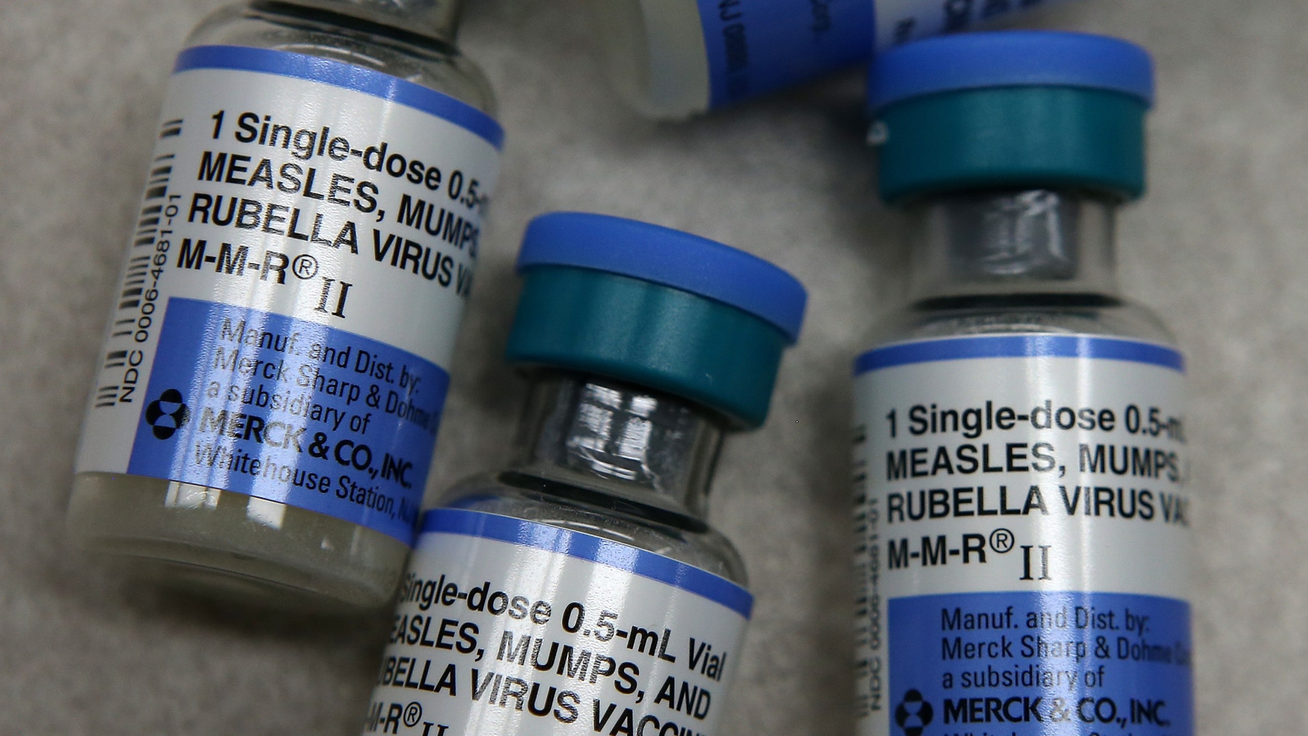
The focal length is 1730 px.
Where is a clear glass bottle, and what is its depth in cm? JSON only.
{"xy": [596, 501], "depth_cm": 8.4}
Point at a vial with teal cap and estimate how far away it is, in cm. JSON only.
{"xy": [1022, 409], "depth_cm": 8.3}
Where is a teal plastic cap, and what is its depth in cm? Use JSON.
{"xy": [655, 312], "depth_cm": 8.3}
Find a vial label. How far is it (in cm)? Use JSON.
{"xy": [293, 285], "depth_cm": 8.2}
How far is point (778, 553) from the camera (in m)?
0.10
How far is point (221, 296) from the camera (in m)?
0.08
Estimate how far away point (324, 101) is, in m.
0.08
